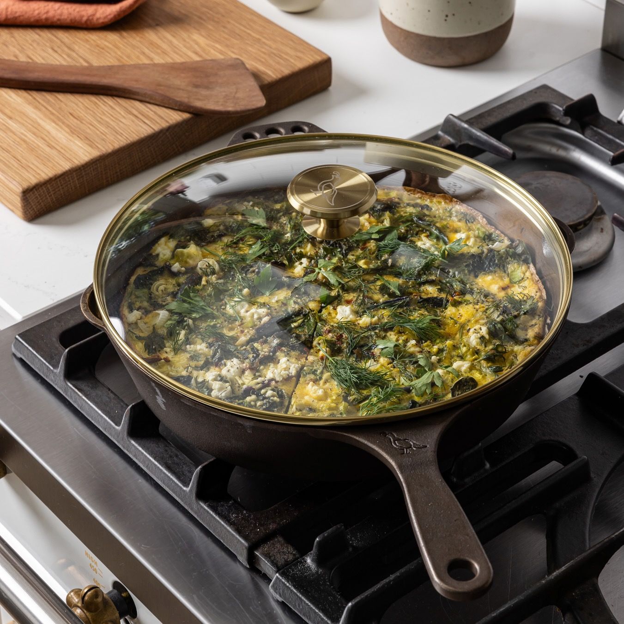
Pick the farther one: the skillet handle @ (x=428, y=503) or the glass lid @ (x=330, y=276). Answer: the glass lid
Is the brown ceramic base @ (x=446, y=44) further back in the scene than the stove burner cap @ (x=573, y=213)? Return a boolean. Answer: true
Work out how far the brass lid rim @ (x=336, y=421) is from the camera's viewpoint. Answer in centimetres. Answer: about 76 cm
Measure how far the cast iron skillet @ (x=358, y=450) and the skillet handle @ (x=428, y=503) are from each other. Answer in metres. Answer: about 0.07 m
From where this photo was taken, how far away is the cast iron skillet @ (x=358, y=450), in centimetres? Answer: about 79 cm
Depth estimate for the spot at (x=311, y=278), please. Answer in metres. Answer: about 0.86 m
